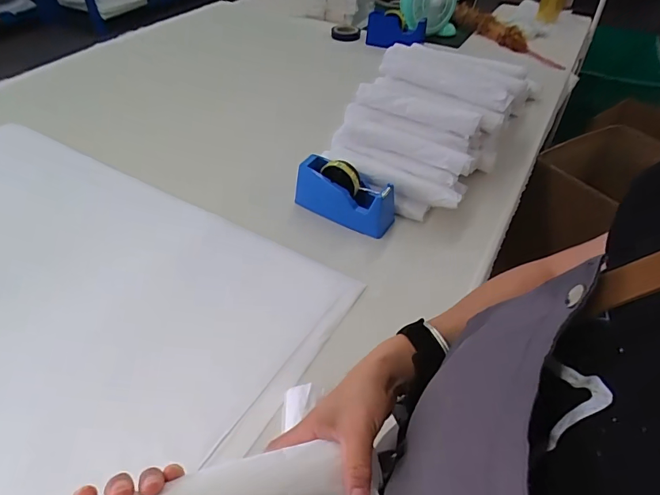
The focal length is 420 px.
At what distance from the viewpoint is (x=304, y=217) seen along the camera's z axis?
3.041ft

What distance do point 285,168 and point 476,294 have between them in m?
1.139

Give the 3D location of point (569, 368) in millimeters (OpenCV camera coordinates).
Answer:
(125, 63, 220)

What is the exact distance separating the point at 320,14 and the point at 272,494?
195.1cm

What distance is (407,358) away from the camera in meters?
0.401

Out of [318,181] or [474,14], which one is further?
[474,14]

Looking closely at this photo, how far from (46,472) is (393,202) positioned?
71.8cm

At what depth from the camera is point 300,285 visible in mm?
790

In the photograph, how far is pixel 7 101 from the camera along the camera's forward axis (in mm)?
1273

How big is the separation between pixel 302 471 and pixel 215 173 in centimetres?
126.2

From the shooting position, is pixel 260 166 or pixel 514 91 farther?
pixel 260 166

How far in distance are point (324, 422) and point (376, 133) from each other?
0.708 m

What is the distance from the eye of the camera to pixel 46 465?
23.68 inches

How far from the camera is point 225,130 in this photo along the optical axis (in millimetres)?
1325

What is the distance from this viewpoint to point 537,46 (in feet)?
5.253

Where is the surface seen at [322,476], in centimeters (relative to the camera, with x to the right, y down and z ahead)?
(-0.6, 18.6, 34.3)

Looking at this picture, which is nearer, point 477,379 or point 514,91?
point 477,379

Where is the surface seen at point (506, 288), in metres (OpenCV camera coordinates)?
(0.185, 0.042, 0.441)

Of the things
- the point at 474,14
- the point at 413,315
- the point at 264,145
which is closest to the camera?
the point at 413,315

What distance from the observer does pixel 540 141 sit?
1156 mm

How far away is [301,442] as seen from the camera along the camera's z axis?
14.51 inches

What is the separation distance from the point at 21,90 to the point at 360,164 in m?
1.145

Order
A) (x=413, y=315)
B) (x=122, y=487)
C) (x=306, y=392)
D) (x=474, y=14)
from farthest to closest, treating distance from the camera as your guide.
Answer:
(x=474, y=14) → (x=413, y=315) → (x=306, y=392) → (x=122, y=487)
